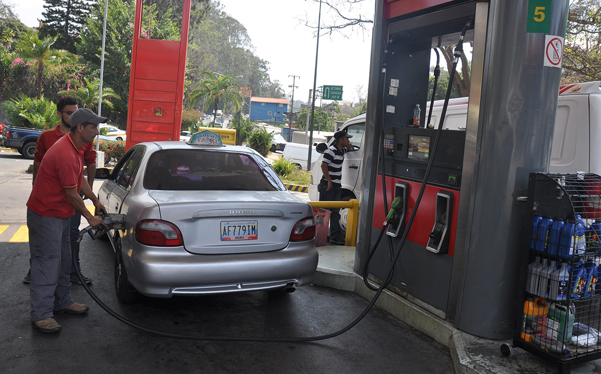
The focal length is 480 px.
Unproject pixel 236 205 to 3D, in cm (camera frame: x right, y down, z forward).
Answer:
(-51, 14, 383)

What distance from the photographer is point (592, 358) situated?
3.27 metres

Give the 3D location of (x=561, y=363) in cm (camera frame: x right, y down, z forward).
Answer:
(168, 114, 310)

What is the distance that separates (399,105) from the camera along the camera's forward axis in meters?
5.23

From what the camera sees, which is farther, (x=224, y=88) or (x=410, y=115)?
(x=224, y=88)

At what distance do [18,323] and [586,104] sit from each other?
561 cm

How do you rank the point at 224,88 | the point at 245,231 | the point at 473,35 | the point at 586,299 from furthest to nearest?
the point at 224,88
the point at 473,35
the point at 245,231
the point at 586,299

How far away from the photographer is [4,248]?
5973mm

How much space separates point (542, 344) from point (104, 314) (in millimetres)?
3470

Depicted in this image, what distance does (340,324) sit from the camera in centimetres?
429

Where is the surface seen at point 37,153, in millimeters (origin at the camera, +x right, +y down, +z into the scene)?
(-2562, -322, 4676)

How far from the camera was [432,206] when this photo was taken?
4.30 metres

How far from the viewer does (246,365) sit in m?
3.37

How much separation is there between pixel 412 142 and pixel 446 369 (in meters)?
2.10

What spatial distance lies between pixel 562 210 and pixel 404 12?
2.46 meters

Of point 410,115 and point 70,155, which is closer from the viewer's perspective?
point 70,155

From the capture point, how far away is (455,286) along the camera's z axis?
3.98 meters

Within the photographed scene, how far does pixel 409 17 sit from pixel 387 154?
1372mm

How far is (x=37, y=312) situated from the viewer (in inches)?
146

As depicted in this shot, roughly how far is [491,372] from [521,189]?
1350mm

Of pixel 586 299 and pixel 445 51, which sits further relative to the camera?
pixel 445 51

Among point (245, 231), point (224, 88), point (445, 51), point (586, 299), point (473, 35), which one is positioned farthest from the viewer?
point (224, 88)

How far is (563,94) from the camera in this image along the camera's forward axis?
5215 mm
